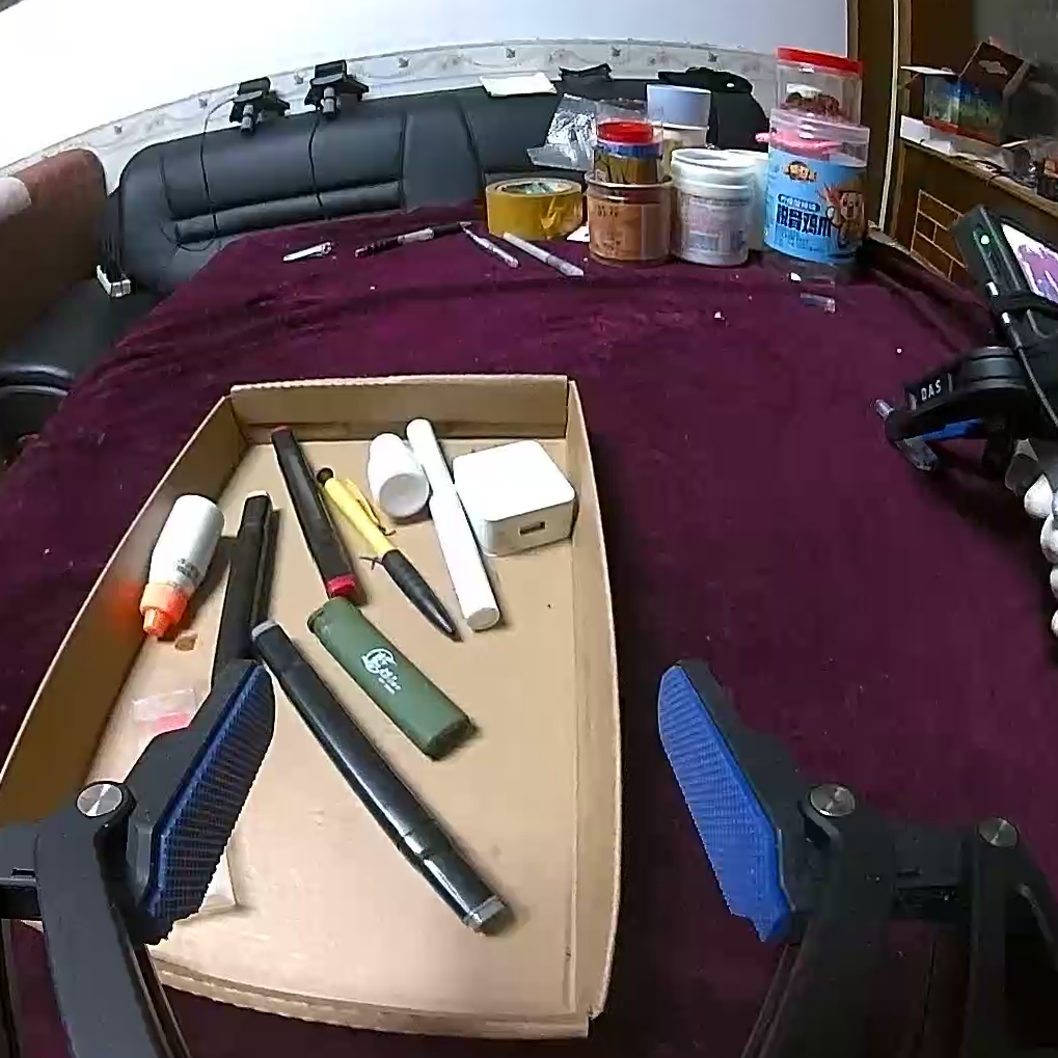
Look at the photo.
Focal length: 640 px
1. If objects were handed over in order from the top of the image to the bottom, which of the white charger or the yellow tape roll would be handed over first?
the yellow tape roll
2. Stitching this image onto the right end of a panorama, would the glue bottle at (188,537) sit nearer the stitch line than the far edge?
yes
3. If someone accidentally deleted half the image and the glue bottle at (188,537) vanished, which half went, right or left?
left
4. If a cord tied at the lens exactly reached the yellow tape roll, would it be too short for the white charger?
no
